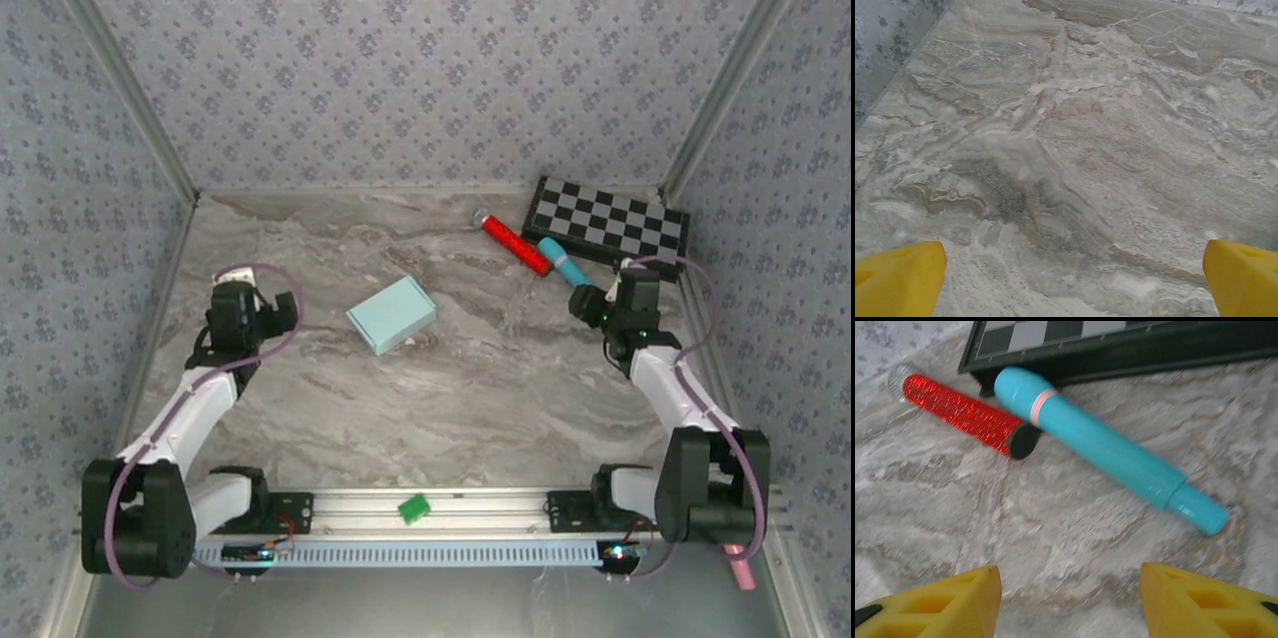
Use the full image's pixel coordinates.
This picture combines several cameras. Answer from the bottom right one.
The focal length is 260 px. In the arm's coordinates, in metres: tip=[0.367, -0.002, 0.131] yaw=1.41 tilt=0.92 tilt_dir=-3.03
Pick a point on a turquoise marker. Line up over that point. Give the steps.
Turquoise marker: at (1106, 450)
Going straight down, the gripper lands at: (1121, 586)
Gap right in the picture ≈ 0.005 m (measured parallel to the ground, though from here the point appears left of the landing spot)
Gap up in the picture ≈ 0.097 m
Picture right, in the arm's axes = (cos(yaw), sin(yaw)) = (cos(1.41), sin(1.41)) = (0.160, 0.987)
Picture up, in the arm's axes = (-sin(yaw), cos(yaw)) = (-0.987, 0.160)
Move = gap right · picture right + gap up · picture up = 0.005 · (0.160, 0.987) + 0.097 · (-0.987, 0.160) = (-0.095, 0.020) m
New position = tip + move = (0.367, -0.002) + (-0.095, 0.020) = (0.272, 0.018) m
Distance to move = √((-0.095)² + 0.020²) = 0.097 m
Lined up already (within 0.02 m)? 0.097 ≥ 0.02, so no
